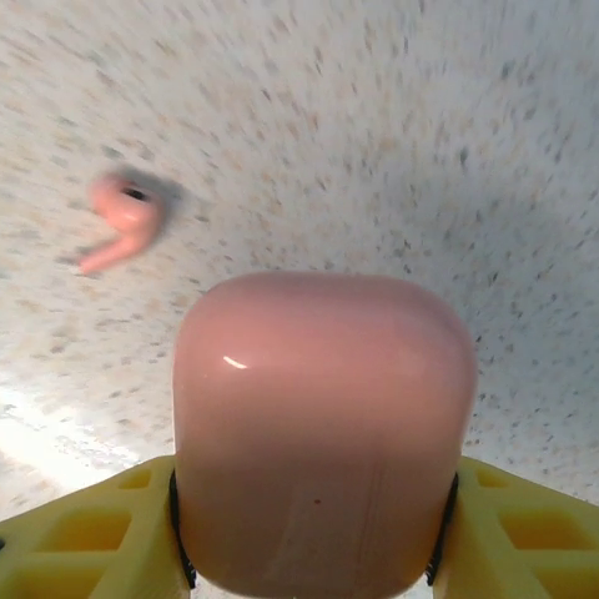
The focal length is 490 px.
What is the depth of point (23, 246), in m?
0.142
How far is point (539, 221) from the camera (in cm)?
16.8
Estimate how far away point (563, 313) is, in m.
0.173
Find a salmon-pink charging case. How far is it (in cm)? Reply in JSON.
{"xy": [323, 387], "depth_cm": 6.5}
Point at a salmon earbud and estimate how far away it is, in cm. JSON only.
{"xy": [130, 209], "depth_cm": 13.3}
